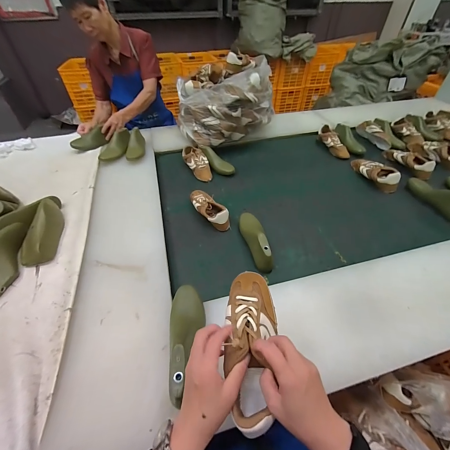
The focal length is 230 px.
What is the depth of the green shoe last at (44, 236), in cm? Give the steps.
Opposite edges: (55, 197), (32, 266)
Actual size parallel to the image plane ~ 22.2 cm
Apparent size = sqrt((55 - 32)**2 + (266 - 197)**2) = 73 px
Depth = focal length * actual size / apparent size = 230 * 22.2 / 73 = 69.9 cm
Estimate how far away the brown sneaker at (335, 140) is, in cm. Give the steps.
Opposite edges: (322, 126), (348, 159)
Actual size parallel to the image plane ~ 21.7 cm
Apparent size = sqrt((348 - 322)**2 + (159 - 126)**2) = 42 px
Depth = focal length * actual size / apparent size = 230 * 21.7 / 42 = 118.8 cm
